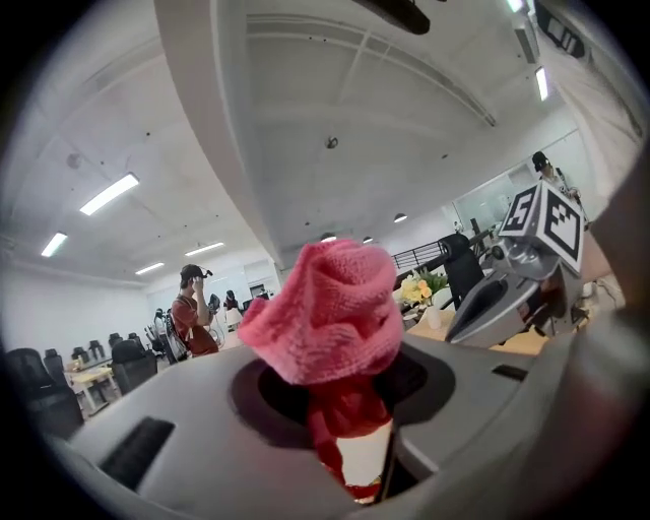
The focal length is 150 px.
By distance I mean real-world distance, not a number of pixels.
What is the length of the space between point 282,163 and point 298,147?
43.8 cm

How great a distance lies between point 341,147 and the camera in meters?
2.65

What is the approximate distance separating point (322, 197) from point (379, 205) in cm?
258.6

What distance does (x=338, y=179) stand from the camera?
11.796 feet

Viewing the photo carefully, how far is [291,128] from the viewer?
1.92 m

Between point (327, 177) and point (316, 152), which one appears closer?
point (316, 152)

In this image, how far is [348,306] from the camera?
67 millimetres

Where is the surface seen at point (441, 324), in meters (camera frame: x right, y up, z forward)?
(0.529, -0.351, 0.647)

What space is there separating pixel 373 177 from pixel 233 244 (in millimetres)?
4869

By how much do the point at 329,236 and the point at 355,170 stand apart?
6.247ft

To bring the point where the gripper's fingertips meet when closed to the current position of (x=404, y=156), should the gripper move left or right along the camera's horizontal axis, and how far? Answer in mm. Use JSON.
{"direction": "right", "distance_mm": 1731}

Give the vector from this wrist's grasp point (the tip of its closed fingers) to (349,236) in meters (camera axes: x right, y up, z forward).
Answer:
(0.639, 0.969, 7.126)

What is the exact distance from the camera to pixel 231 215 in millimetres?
3717

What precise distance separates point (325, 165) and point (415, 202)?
4.33 m

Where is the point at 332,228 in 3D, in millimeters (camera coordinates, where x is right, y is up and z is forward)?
(-154, 1137, 6293)

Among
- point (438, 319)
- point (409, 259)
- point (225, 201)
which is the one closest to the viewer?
point (438, 319)

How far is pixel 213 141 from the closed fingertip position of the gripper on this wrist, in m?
1.20

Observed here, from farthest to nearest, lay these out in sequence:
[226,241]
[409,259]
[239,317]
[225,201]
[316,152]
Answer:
1. [409,259]
2. [226,241]
3. [225,201]
4. [316,152]
5. [239,317]

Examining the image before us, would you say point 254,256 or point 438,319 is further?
point 254,256

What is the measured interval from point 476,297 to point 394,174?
4765 mm

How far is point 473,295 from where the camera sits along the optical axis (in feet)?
0.51

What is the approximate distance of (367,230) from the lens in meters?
7.45

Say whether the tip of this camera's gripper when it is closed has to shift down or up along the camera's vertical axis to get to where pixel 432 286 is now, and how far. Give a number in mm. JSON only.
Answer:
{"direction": "down", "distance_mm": 92}

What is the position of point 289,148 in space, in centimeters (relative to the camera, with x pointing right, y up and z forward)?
(-81.4, 187.1, 230.7)

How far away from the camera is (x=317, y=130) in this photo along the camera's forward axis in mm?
2104

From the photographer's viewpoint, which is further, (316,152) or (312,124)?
(316,152)

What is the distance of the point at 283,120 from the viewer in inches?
68.35
